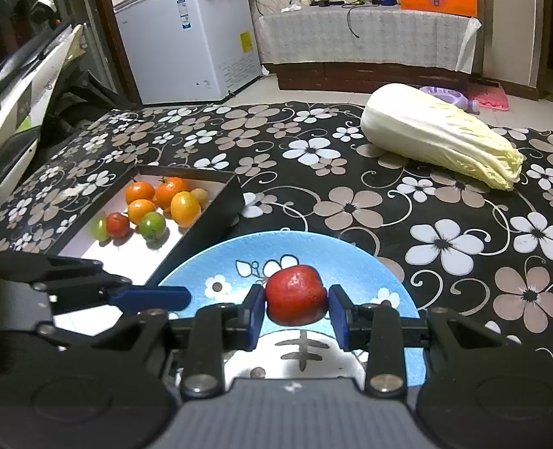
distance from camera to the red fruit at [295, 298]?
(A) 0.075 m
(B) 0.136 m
(B) 0.136 m
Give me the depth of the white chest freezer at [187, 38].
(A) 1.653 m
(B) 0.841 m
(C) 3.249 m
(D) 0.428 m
(A) 1.653 m
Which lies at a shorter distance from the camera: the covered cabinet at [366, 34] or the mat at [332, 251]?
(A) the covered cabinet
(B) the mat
(B) the mat
